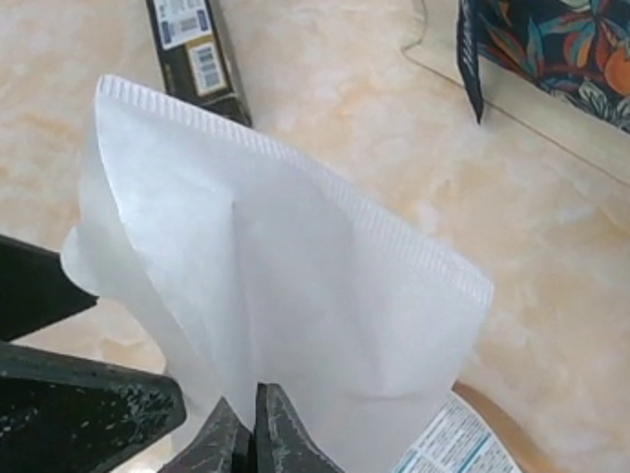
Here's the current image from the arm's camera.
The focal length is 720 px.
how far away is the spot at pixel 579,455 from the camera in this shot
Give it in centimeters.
The distance between the lens and the spot at pixel 579,455 is 37.3 cm.
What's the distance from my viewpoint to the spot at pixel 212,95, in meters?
In this image, the depth of the spot at pixel 212,95 is roughly 0.484 m.
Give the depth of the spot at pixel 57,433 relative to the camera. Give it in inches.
Seen from the camera, the spot at pixel 57,433 lies at a depth of 5.4 in.
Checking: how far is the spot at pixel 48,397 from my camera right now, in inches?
From where the picture was taken, the spot at pixel 48,397 is about 5.2 in away.
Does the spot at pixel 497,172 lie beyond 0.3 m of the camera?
yep
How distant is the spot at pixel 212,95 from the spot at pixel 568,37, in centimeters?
Measured point to point, the spot at pixel 568,37 and the spot at pixel 212,95 are 22.1 cm apart.
